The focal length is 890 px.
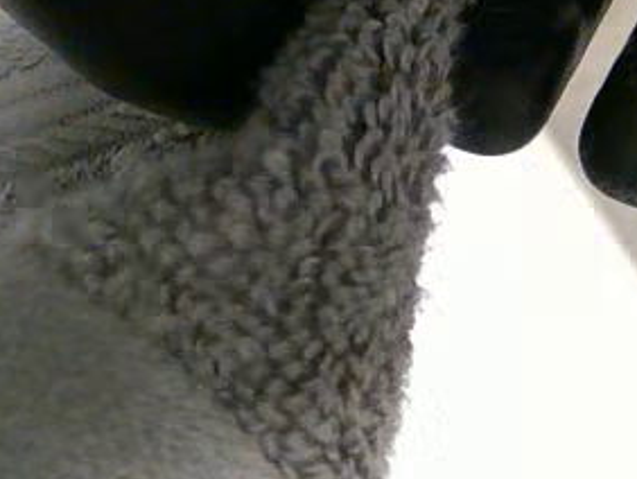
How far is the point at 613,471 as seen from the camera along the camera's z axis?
55.6cm

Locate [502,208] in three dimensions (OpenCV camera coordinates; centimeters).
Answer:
(13.7, -2.3, 65.3)

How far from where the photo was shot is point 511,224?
25.49 inches

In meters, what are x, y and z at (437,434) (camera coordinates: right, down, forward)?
(0.064, 0.104, 0.479)

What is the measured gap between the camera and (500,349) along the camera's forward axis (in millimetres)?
557

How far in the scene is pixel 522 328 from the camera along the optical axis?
0.585m

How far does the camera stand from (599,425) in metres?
0.575

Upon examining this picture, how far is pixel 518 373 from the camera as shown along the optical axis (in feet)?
1.819

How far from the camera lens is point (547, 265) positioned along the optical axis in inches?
25.51

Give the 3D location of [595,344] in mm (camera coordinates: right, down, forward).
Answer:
(197, 75, 627)

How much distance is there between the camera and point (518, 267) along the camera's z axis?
2.042 feet

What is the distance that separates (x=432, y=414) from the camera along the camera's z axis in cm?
48.4
